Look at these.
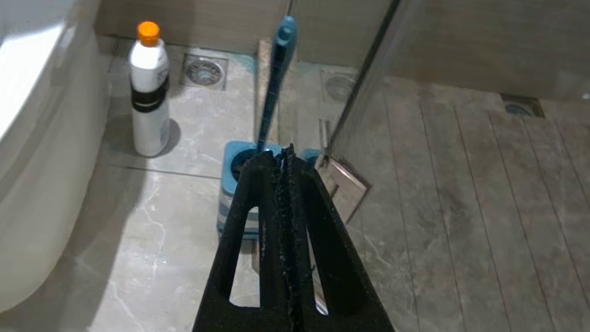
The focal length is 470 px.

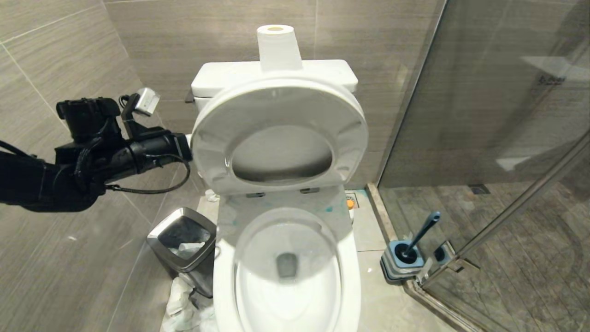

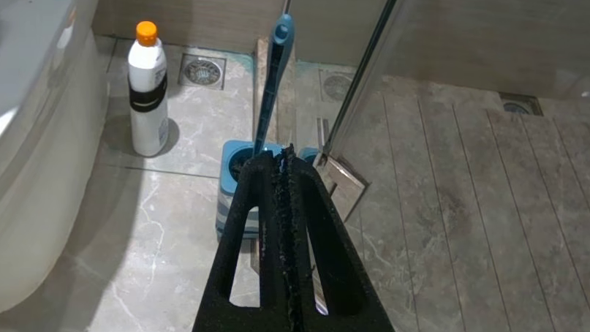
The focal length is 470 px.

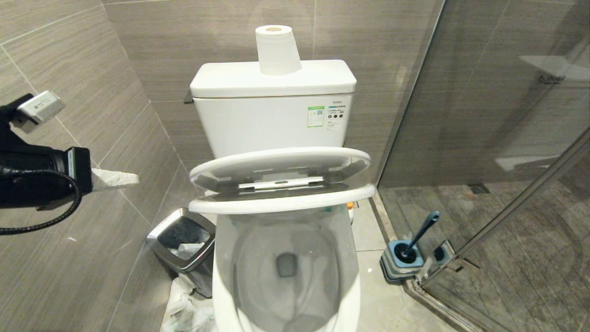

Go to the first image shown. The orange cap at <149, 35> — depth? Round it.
Roughly 65 centimetres
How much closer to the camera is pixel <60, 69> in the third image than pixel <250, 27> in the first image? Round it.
53 centimetres
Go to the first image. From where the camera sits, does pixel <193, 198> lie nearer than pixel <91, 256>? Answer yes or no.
No
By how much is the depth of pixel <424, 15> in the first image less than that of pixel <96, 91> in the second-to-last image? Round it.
41 centimetres
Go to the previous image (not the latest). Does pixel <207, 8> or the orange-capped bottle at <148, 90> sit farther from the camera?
Pixel <207, 8>
